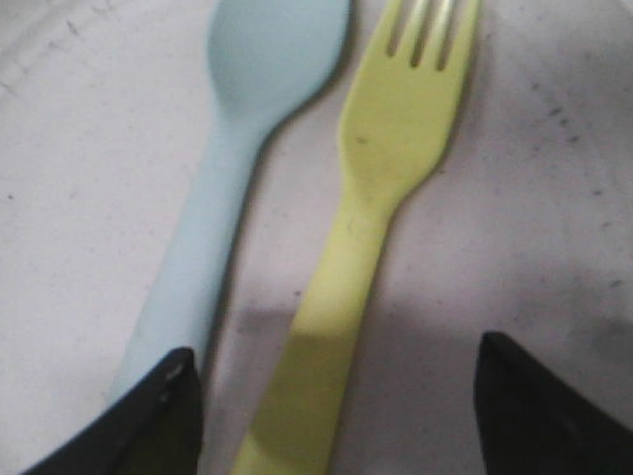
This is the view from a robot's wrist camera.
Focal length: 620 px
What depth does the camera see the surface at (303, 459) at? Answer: 13.3 cm
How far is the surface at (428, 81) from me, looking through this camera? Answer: 13.9 cm
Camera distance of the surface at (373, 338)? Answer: 14.2 cm
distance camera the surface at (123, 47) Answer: 15.2 cm
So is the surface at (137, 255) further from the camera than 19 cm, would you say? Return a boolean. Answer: False
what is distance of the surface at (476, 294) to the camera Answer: 14.2 cm
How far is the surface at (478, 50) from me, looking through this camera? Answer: 14.6 cm
